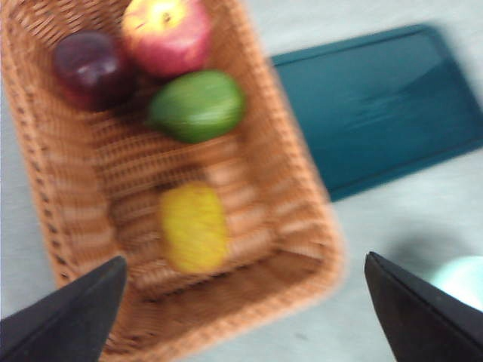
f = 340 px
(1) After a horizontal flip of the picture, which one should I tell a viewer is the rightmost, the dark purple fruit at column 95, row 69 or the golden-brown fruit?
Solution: the dark purple fruit
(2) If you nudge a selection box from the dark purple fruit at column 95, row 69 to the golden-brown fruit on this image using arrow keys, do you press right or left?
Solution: right
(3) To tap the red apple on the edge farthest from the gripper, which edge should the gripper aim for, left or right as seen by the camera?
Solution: left
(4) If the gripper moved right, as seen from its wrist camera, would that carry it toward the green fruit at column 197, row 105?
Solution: no
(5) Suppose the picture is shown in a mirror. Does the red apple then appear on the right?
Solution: yes
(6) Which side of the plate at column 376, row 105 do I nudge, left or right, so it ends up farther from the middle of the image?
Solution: left
